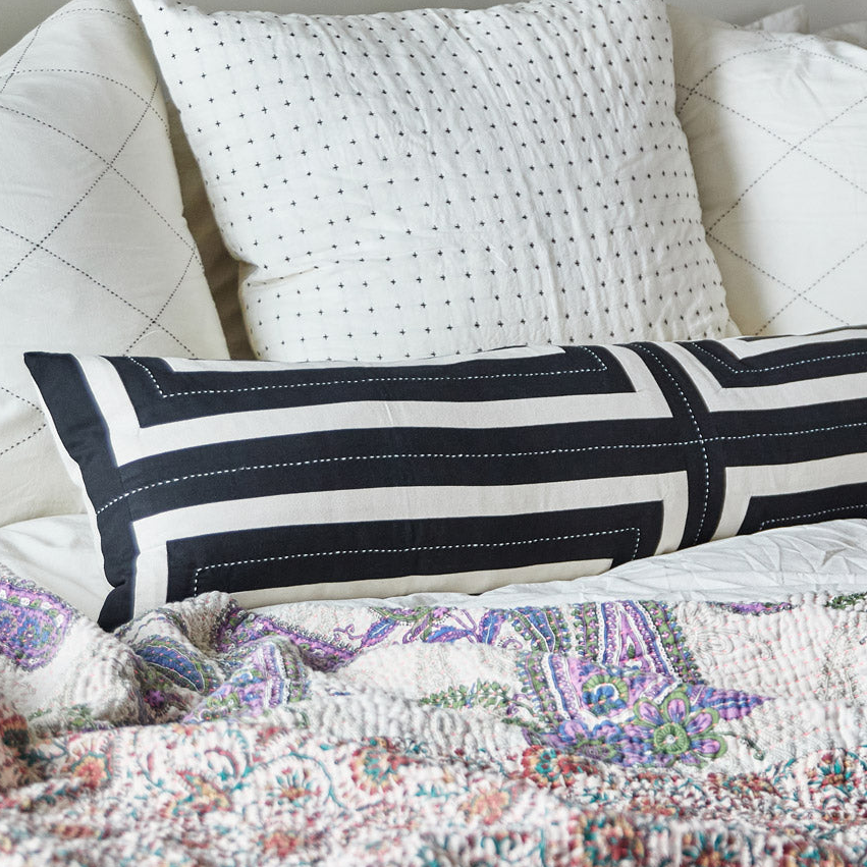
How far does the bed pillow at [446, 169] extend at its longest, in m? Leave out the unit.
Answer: 0.48
